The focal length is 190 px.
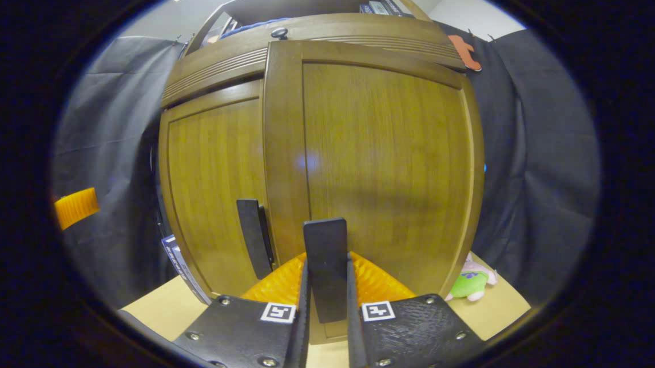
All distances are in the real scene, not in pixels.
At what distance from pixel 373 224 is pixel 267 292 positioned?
0.126 metres

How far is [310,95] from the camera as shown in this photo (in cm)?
14.3

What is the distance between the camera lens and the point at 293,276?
0.104m

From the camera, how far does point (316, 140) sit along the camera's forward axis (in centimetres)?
15.1

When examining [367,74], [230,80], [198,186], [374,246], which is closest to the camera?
[367,74]

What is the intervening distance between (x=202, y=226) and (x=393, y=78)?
0.369 meters

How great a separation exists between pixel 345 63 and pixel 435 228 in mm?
232

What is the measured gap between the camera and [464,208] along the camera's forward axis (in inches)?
7.78

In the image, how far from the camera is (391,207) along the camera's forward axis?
0.177m

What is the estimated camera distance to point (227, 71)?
0.200 meters

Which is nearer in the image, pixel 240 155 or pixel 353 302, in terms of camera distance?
pixel 353 302

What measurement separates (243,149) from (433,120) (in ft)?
0.791

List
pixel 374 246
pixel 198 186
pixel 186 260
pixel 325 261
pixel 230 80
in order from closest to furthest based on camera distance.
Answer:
pixel 325 261
pixel 374 246
pixel 230 80
pixel 198 186
pixel 186 260

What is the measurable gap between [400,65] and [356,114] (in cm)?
9.2

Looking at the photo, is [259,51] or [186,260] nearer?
[259,51]

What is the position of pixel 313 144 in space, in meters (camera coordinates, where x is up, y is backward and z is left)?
(0.038, -0.151, 0.012)

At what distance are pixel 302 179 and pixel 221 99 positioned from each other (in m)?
0.209

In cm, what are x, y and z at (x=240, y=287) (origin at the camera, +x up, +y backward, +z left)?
(-23.3, -27.7, 17.0)

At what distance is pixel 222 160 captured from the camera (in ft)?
0.761

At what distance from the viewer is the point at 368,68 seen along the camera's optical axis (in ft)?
0.480

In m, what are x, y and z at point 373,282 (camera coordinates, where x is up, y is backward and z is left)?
(-0.069, -0.095, -0.028)

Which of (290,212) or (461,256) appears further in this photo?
(461,256)

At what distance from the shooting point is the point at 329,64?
14.0cm
